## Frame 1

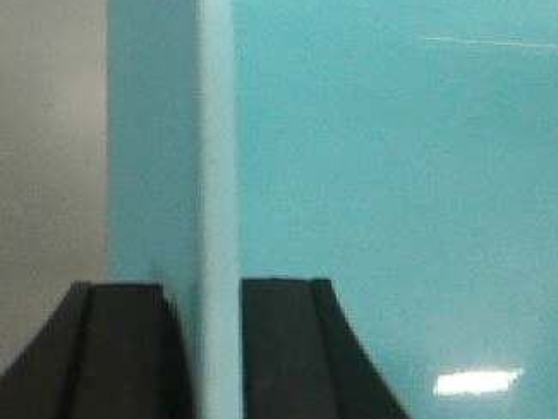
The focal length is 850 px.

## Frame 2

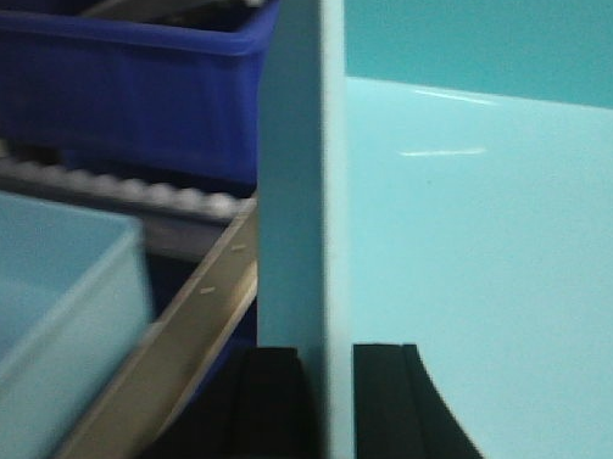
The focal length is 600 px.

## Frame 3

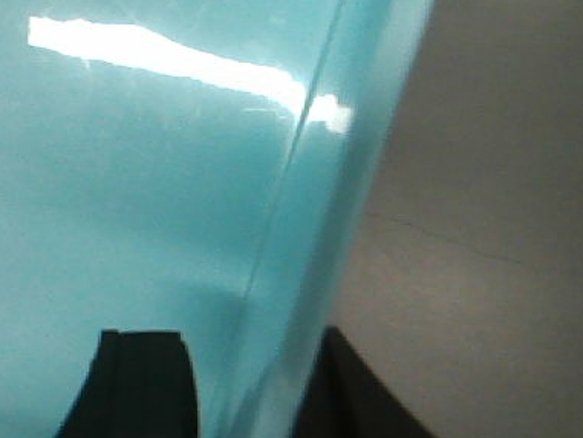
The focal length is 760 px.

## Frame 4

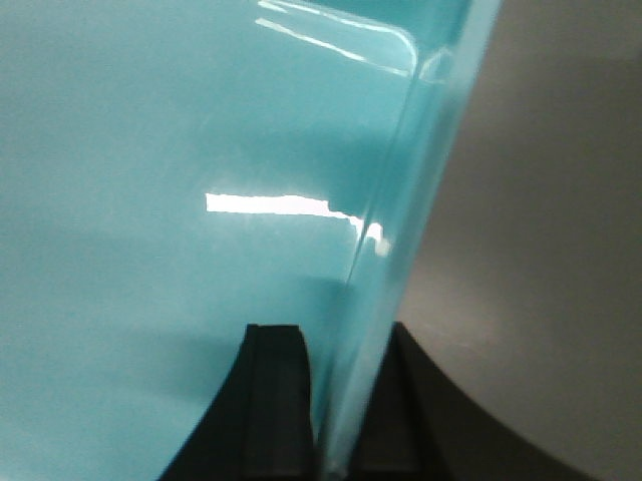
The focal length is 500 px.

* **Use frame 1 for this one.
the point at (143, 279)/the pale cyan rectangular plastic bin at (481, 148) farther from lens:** pale cyan rectangular plastic bin at (481, 148)
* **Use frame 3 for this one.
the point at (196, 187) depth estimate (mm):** 182
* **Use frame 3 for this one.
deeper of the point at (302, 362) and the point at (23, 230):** point at (23, 230)
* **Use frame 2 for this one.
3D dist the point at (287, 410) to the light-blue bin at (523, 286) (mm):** 157
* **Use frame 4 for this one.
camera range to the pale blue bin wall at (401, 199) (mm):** 180
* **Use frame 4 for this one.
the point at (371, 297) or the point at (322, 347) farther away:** point at (322, 347)
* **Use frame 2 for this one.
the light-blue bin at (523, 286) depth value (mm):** 222
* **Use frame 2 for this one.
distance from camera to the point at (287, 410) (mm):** 89
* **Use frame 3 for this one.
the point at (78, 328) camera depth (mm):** 177
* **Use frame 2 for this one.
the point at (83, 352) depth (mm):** 396
